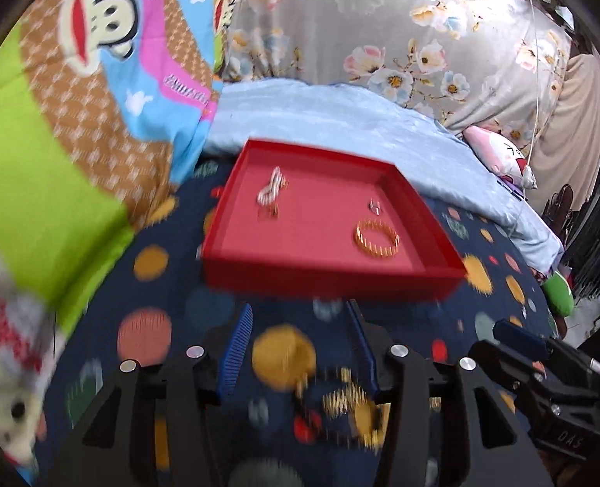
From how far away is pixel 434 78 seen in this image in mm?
795

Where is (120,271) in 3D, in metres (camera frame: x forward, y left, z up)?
(0.178, 0.170, -0.027)

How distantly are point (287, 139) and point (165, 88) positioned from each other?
27.1 cm

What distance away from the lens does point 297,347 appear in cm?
16.8

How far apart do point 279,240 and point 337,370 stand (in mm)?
142

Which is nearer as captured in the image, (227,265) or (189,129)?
(227,265)

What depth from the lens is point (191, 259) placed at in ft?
0.685

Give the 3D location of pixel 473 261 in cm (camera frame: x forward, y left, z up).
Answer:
(29.1, -26.2, -2.8)

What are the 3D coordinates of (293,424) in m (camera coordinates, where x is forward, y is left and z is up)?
(0.123, 0.004, -0.119)

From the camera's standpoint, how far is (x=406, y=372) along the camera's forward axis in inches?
2.48

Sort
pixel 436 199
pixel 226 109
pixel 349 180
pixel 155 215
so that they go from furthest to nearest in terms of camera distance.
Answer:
pixel 226 109 > pixel 436 199 > pixel 349 180 > pixel 155 215

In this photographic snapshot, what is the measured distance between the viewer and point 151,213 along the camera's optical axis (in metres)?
0.245

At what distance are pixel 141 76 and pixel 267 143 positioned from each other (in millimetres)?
287

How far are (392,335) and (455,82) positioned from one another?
1.242 m

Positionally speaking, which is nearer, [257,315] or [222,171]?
[257,315]

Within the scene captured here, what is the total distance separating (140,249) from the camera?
20.2 cm

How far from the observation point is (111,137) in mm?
208

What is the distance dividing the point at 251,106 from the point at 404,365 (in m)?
0.605

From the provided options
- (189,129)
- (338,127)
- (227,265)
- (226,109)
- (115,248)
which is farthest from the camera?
(338,127)

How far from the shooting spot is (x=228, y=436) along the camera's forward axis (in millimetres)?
108

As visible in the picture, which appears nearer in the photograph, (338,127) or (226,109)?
(226,109)

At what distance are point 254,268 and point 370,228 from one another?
0.181 m

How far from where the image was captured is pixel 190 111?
336 millimetres
